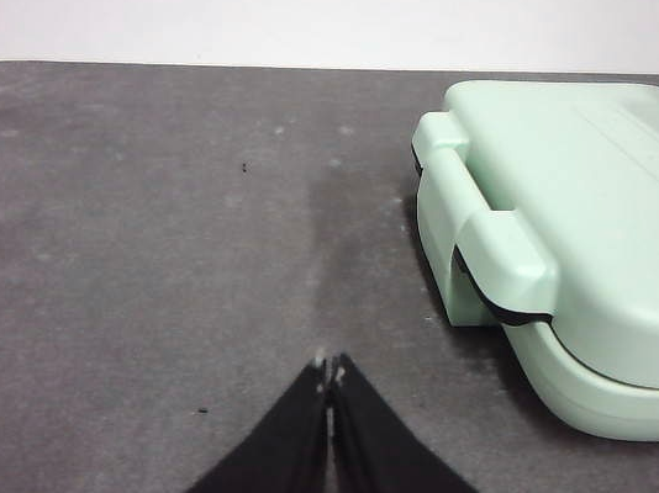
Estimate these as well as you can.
- 3D dist point (604, 271) to point (467, 411): 93 mm.
- range to point (467, 411): 262 mm.
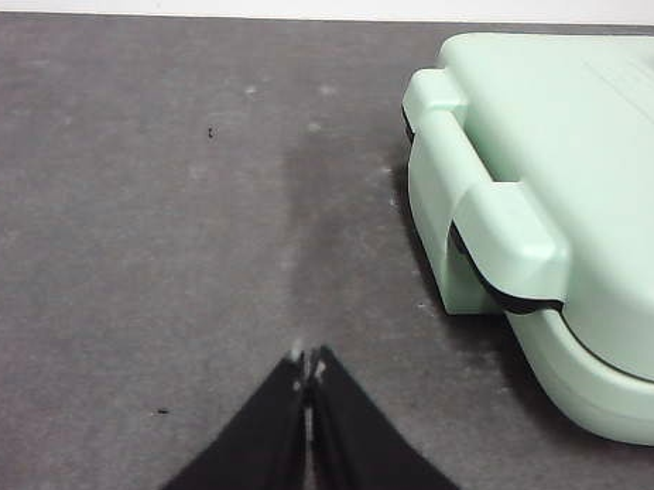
- 3D dist point (161, 96) to point (360, 308): 281 mm.
- range to point (586, 328): 216 mm.
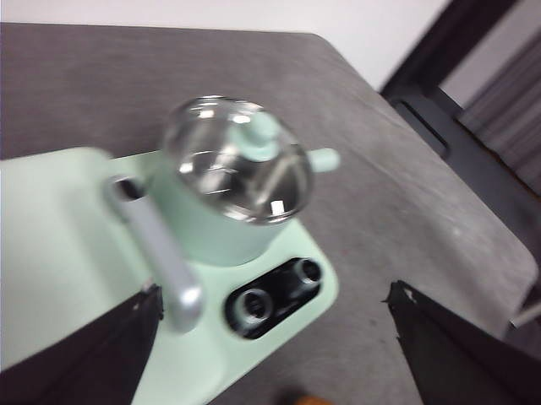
- 3D dist point (344, 224) to point (268, 267): 223 mm.
- range to point (357, 112): 855 mm.
